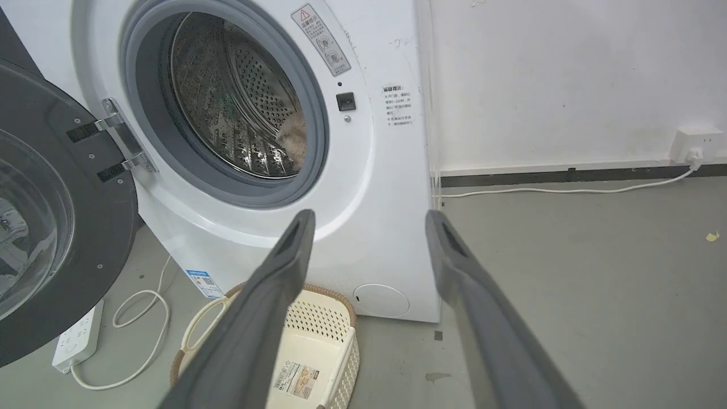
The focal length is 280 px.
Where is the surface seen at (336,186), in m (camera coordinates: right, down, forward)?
(-0.038, -0.023, 0.435)

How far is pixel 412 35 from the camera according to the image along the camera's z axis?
27.9 cm

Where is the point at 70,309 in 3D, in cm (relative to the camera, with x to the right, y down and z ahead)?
(-49.0, 18.5, 44.4)

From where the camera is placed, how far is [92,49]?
15.75 inches

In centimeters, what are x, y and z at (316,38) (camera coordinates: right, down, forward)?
(-5.1, -18.7, 31.9)

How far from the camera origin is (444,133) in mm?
869

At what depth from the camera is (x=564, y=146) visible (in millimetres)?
801

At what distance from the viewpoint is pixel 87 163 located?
0.429 metres

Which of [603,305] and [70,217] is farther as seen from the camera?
[603,305]

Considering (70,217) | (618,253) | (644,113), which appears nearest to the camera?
(70,217)

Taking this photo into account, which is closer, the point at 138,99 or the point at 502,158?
the point at 138,99

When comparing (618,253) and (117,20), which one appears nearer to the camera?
(117,20)

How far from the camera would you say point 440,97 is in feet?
2.658

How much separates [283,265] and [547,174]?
0.979 meters

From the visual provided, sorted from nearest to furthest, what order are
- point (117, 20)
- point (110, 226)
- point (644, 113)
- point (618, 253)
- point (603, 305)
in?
point (117, 20) < point (110, 226) < point (603, 305) < point (618, 253) < point (644, 113)

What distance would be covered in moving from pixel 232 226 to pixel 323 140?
296mm

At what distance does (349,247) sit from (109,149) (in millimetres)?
433

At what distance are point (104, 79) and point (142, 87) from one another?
0.214 ft

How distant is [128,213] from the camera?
1.599 ft

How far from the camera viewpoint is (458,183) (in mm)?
950

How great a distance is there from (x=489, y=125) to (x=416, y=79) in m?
0.618

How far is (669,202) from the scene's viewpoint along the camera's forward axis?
2.309 ft

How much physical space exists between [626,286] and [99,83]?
3.472ft
